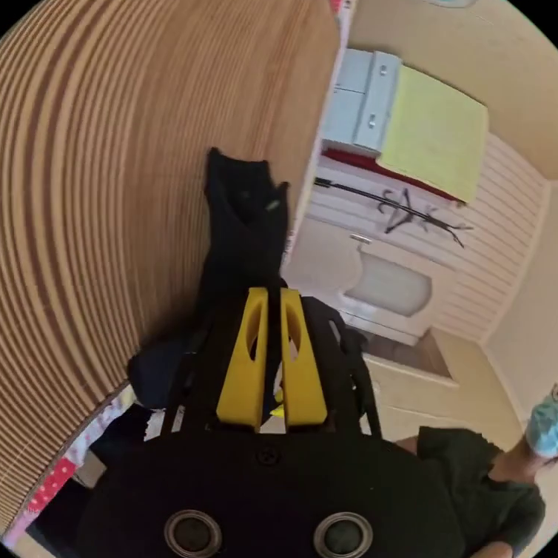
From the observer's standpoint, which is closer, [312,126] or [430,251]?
[312,126]

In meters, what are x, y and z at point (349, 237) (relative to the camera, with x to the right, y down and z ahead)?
(0.713, -0.420, 2.026)

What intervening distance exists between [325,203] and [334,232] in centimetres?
29.5

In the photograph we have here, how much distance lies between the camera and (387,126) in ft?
3.845

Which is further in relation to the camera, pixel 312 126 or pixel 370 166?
pixel 370 166

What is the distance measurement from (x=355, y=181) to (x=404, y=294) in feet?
4.221

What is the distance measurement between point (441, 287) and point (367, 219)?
1.130m

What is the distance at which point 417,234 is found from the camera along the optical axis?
1.768m

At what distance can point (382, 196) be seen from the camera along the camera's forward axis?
1.701 metres

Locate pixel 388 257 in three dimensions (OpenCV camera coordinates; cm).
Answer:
(112.2, -22.7, 196.4)

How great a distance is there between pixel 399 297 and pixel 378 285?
282 mm

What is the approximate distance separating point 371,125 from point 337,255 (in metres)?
1.287

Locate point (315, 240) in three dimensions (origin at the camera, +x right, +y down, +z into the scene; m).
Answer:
(0.383, -0.401, 2.154)

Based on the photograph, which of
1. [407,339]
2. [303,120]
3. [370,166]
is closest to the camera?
[303,120]

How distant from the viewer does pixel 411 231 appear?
5.840 feet

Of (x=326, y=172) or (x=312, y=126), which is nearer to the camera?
(x=312, y=126)

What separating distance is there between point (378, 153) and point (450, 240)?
1.178 m

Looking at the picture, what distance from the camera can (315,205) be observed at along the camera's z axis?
199.6 centimetres

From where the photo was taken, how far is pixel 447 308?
193.5 centimetres

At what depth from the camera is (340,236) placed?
205.4 centimetres

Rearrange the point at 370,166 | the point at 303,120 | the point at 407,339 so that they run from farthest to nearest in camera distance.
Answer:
1. the point at 407,339
2. the point at 370,166
3. the point at 303,120

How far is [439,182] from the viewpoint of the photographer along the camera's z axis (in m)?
1.273

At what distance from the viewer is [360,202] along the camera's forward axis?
72.51 inches
